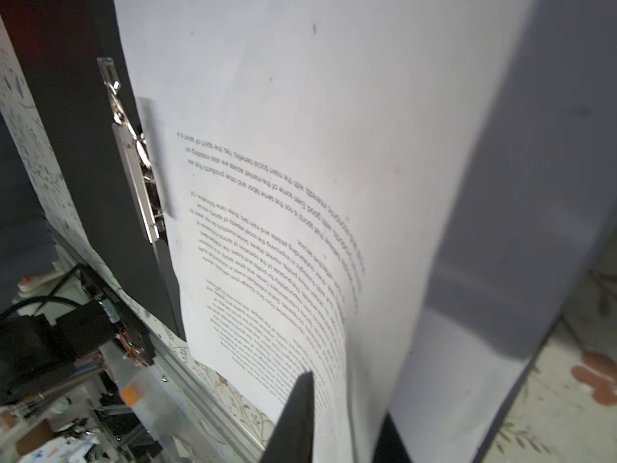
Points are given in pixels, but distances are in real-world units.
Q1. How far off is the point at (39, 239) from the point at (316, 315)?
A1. 29.2in

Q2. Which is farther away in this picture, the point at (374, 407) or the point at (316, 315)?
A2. The point at (316, 315)

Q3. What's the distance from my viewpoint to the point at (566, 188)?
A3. 2.6in

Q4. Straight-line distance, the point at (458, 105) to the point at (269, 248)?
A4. 4.1in

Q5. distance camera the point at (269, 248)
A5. 5.9in

